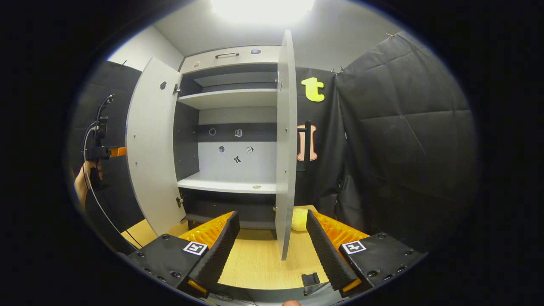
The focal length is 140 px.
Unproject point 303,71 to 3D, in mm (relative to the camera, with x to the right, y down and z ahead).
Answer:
(296, -893, 1074)

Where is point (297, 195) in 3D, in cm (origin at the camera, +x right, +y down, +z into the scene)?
(21.4, 40.5, 109.8)

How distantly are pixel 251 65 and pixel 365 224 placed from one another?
1.266 m

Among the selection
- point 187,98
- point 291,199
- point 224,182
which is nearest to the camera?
point 291,199

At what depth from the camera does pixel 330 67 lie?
1.077 meters

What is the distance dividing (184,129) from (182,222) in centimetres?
55.7

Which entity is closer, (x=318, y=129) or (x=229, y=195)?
(x=229, y=195)

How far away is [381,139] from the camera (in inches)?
23.57

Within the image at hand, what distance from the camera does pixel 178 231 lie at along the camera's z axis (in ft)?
1.581

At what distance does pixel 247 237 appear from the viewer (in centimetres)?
57.9

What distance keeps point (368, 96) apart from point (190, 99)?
3.345 ft

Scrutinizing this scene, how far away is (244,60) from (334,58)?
1.249 metres

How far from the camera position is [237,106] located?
2.410ft

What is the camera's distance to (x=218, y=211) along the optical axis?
66.2 centimetres

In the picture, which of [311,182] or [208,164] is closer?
[208,164]

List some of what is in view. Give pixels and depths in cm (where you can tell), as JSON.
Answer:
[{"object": "wooden tabletop", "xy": [254, 263]}, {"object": "grey shoe cabinet", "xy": [231, 101], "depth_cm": 62.3}]

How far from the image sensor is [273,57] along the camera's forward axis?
1.508 ft

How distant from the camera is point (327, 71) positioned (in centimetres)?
106.9
